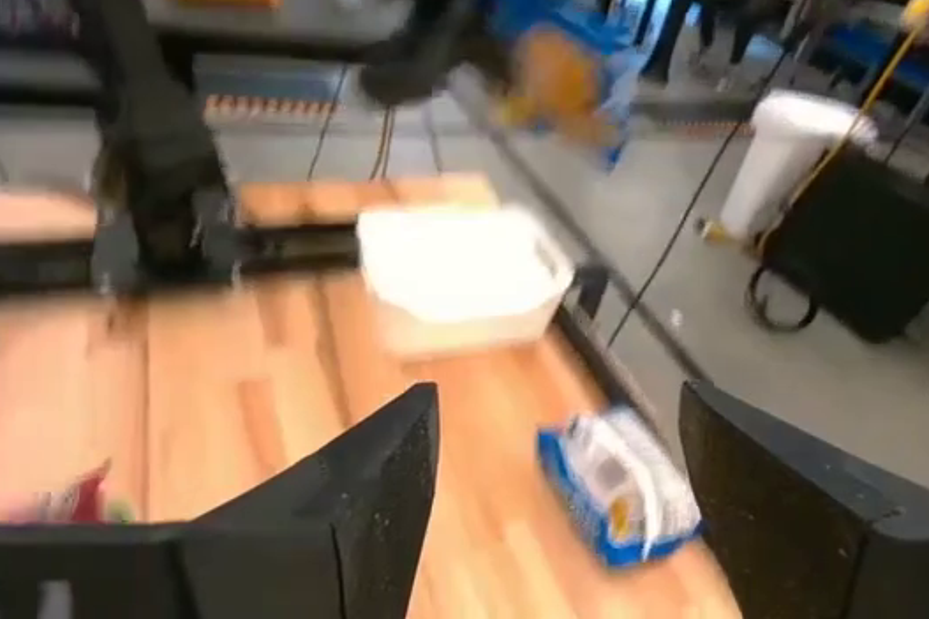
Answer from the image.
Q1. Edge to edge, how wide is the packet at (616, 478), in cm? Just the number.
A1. 9.1

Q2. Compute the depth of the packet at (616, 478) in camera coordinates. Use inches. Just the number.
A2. 17.8

